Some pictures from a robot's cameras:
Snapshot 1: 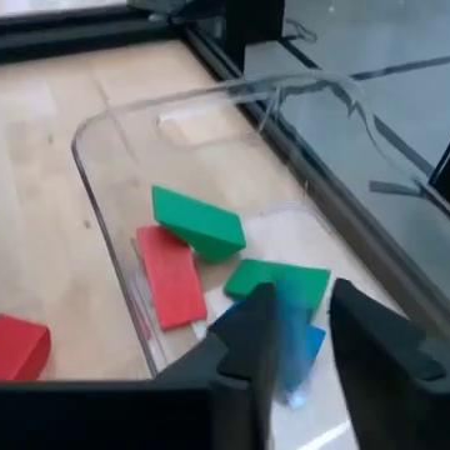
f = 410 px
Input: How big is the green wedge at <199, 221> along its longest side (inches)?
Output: 2.5
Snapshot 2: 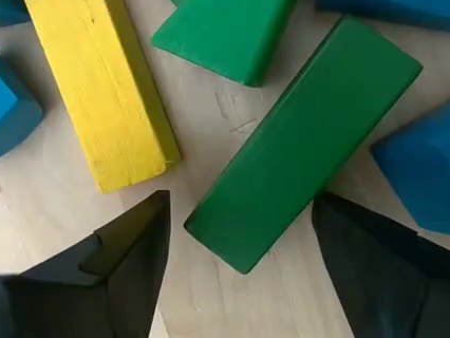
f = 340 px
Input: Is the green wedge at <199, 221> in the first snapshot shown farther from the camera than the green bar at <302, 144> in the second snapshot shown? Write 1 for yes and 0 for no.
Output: 1
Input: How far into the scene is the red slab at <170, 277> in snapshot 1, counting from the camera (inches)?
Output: 10.0
